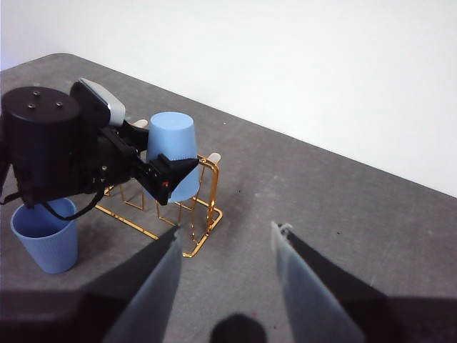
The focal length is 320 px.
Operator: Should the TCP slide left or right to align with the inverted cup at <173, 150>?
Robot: left
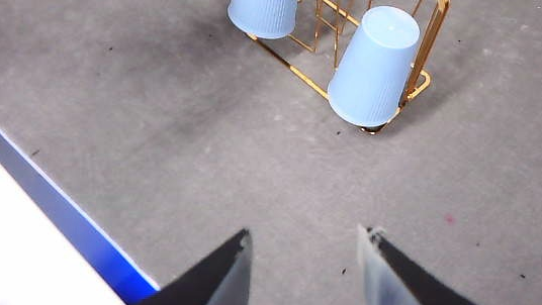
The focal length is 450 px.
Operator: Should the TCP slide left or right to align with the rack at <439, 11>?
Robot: right
